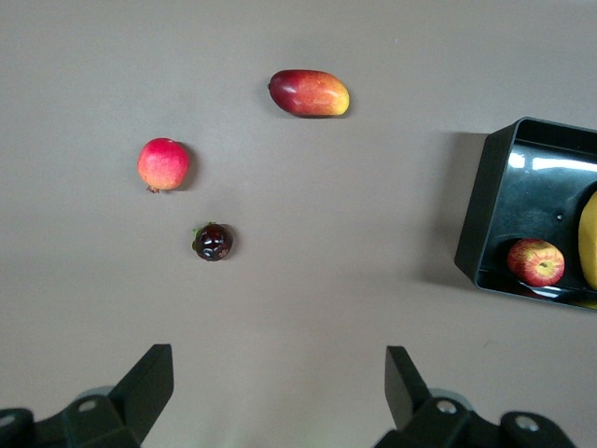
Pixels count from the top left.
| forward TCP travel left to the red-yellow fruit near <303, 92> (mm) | 377 |
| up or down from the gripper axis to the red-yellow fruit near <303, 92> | up |
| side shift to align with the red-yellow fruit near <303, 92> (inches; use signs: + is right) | +0.5 |
